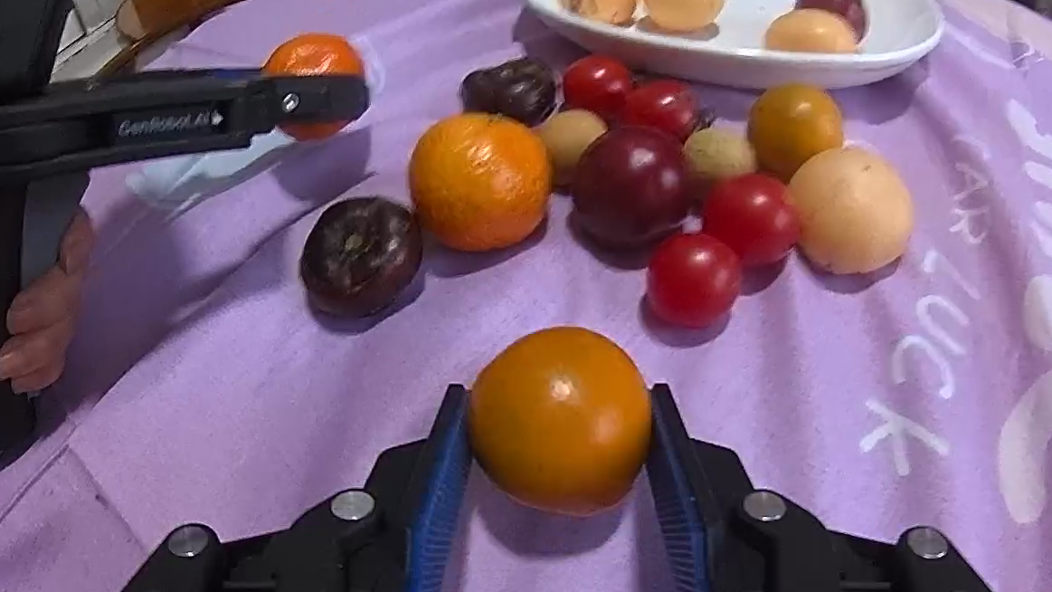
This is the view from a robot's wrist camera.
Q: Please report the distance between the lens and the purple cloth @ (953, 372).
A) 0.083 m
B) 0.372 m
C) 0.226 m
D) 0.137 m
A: D
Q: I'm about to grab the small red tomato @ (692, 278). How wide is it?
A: 0.027 m
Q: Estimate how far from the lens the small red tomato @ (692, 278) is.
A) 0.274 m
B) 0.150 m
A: B
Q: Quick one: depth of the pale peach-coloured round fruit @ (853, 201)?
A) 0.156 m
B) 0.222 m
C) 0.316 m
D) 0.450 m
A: A
